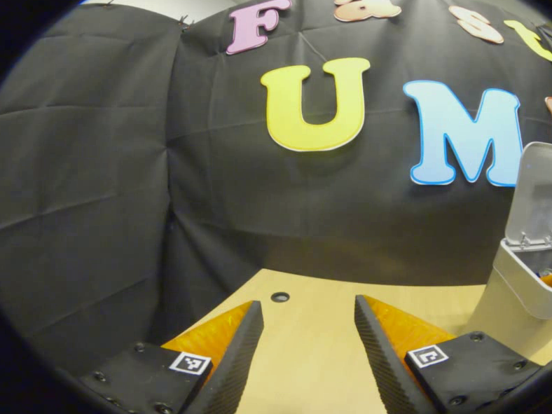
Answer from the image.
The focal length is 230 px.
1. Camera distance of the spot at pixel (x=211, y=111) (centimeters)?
73.9 centimeters
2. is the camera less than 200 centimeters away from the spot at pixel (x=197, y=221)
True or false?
true
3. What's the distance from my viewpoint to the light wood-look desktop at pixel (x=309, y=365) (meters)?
0.365 meters
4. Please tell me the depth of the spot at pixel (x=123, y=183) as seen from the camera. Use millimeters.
715 millimeters
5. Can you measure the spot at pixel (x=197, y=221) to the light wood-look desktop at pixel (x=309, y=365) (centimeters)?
69.6 centimeters
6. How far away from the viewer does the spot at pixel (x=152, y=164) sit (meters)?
0.824 meters
